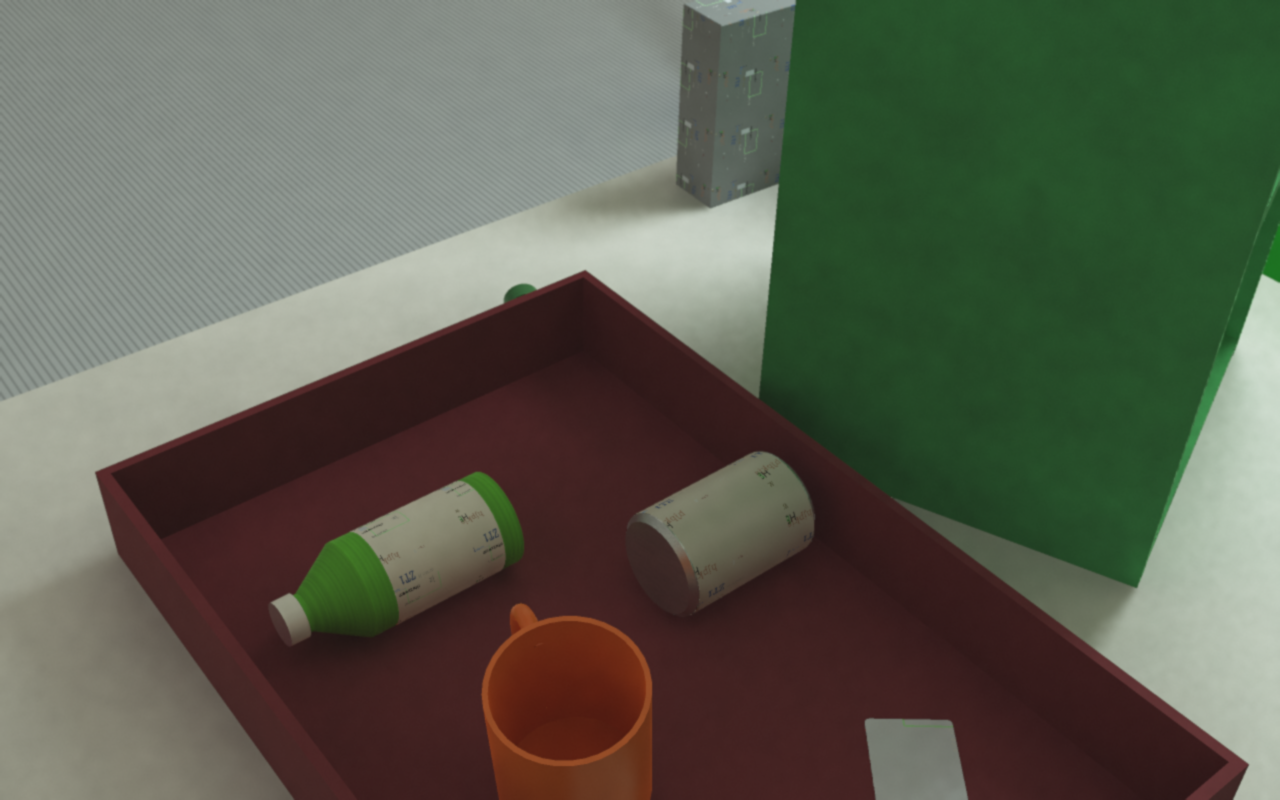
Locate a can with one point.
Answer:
(720, 533)

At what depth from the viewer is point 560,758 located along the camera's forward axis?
0.824m

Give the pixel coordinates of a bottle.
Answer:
[404, 562]

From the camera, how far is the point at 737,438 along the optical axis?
105.1cm

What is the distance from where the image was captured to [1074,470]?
37.95 inches

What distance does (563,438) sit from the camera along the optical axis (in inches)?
43.19

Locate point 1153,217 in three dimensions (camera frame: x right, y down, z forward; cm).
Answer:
(29.7, -10.5, 83.9)

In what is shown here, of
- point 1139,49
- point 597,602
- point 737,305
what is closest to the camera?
point 1139,49

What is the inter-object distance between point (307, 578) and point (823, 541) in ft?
1.157

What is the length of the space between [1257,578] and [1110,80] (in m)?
0.394

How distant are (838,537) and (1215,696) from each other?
25.8cm

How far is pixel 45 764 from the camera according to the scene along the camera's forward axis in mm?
859

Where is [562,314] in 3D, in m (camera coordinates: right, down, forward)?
(-0.061, -0.067, 1.146)

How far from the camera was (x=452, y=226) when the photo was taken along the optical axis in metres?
2.927

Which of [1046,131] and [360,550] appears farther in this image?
[360,550]

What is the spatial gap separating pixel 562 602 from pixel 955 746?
0.268 meters

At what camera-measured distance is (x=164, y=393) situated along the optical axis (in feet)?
3.719

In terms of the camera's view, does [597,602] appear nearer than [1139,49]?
No

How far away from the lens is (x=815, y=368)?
3.373 ft
